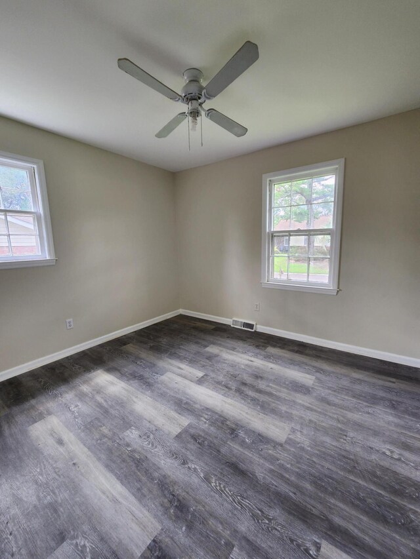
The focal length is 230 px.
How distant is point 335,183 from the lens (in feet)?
8.82

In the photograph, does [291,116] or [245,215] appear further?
[245,215]

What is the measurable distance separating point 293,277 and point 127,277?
2439mm

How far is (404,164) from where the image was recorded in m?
2.30

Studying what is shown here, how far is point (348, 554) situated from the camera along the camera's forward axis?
100 cm

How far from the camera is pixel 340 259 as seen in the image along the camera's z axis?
2725mm

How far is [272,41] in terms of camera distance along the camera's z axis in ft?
4.71

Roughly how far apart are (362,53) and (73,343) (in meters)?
3.85

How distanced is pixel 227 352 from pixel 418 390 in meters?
1.86

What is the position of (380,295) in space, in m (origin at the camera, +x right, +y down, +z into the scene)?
(1.91, 0.18, 2.54)

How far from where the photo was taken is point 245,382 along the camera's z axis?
2252 millimetres

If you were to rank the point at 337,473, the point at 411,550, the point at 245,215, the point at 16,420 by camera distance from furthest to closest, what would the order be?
the point at 245,215 → the point at 16,420 → the point at 337,473 → the point at 411,550

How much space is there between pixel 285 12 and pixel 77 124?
6.97 ft

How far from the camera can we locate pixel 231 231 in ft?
11.7

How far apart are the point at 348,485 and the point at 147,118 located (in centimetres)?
325

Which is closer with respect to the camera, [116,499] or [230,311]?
[116,499]

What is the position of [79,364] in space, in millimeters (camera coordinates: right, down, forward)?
(-1516, 980, 2631)

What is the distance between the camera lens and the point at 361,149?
248 centimetres

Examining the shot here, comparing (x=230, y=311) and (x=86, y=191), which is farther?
(x=230, y=311)

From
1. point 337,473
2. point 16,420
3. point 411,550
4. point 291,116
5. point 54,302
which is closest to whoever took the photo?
point 411,550

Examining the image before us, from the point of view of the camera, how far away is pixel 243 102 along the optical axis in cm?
203

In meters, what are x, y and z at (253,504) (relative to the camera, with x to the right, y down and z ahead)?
(0.23, 1.20, 1.21)

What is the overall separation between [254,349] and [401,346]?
1.59 meters
